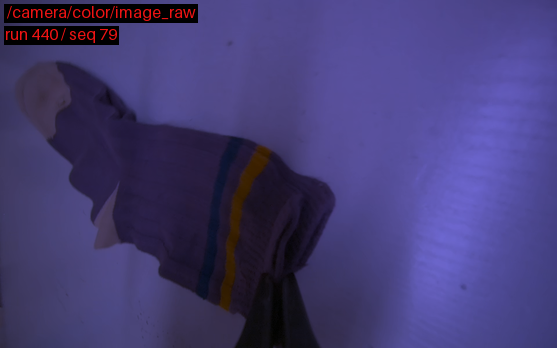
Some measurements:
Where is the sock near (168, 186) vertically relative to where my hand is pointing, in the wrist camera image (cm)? 1.7 up
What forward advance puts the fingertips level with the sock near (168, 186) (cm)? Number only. 6.1
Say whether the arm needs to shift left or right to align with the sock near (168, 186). left
